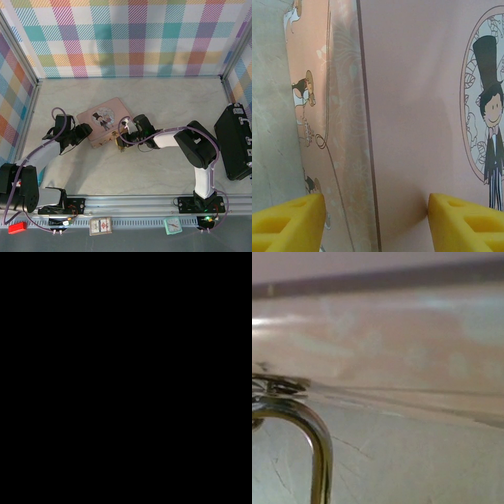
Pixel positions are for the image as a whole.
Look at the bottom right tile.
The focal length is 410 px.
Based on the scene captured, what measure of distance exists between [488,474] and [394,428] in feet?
0.09

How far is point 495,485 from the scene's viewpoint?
0.10m

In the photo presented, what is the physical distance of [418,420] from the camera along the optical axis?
117 millimetres

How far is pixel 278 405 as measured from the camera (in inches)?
2.66

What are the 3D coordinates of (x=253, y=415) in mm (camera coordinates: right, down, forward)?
(-21, 6, 68)

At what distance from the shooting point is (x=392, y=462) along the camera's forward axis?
0.12 metres

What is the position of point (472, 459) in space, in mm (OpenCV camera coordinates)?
(23, 20, 107)

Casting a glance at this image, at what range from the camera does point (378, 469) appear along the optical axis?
0.12 meters

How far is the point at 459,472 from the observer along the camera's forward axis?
108 mm

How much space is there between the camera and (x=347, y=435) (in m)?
0.13

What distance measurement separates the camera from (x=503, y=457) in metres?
0.10

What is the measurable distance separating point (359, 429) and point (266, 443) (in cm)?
4.0

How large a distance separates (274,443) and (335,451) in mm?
27
